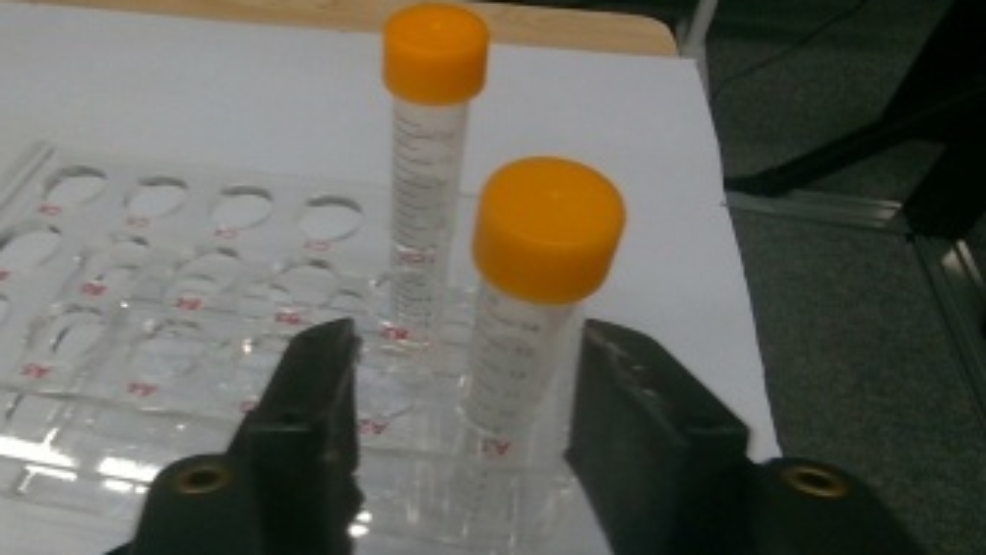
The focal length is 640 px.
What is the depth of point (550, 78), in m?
0.340
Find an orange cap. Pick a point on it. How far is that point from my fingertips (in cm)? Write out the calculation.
Where the fingertips would meet: at (454, 376), depth ≈ 11.2 cm
Orange cap: at (550, 222), depth ≈ 9.1 cm
Forward = object depth - fingertip depth = 9.1 - 11.2 = -2.1 cm
Right of the fingertips ≈ 1.2 cm
Down from the fingertips ≈ -2.3 cm
Total distance = √(forward² + right² + down²) = √((-2.1)² + 1.2² + (-2.3)²) = 3.3 cm
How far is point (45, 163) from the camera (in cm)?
17.9
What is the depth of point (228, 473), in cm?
7.0
